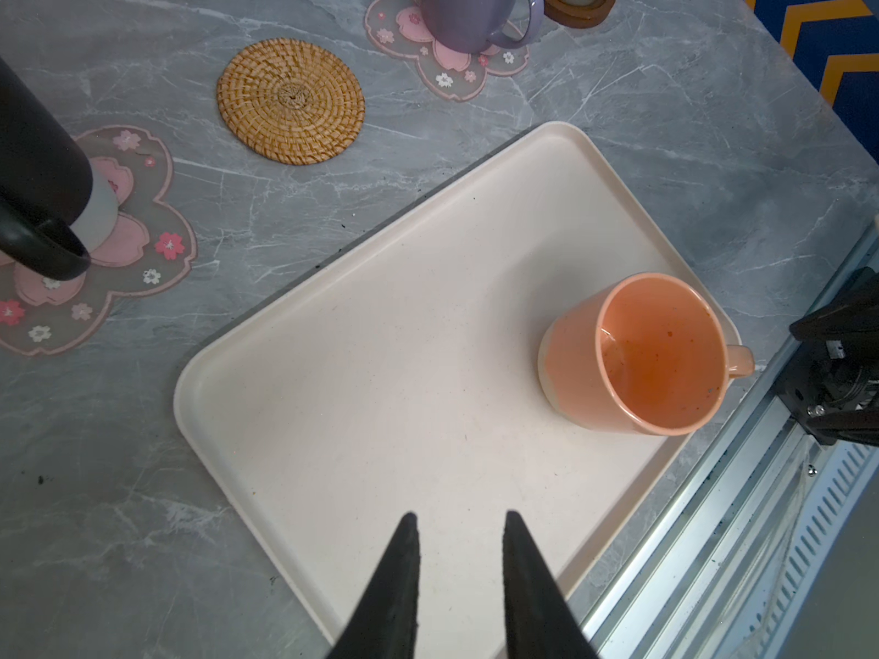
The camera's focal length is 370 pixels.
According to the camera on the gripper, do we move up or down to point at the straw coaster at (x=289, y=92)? up
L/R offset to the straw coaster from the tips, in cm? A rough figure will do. left 13cm
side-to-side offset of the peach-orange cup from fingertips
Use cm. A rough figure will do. right 14cm
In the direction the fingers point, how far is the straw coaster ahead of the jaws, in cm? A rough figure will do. 28cm
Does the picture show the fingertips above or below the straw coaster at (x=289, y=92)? below
